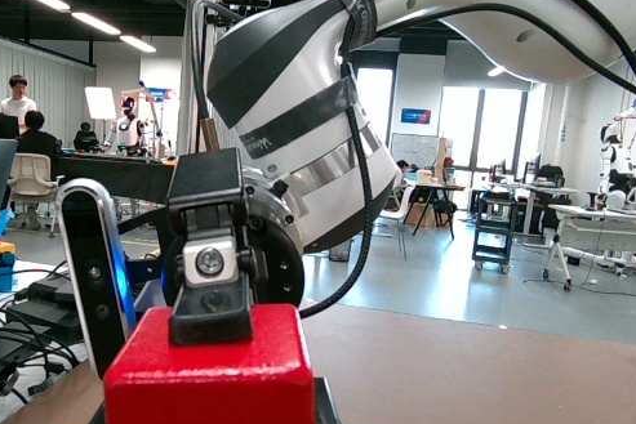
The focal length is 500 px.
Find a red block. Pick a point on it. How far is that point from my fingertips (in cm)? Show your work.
Where the fingertips would meet: pixel (221, 404), depth ≈ 16.4 cm
Red block: pixel (210, 423), depth ≈ 11.1 cm
Forward = object depth - fingertip depth = 11.1 - 16.4 = -5.3 cm
Right of the fingertips ≈ 0.1 cm
Down from the fingertips ≈ -1.6 cm
Straight-line distance = sqrt(forward^2 + right^2 + down^2) = sqrt((-5.3)^2 + 0.1^2 + (-1.6)^2) = 5.5 cm
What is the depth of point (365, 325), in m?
1.187
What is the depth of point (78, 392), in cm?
77.8
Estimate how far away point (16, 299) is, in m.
1.119
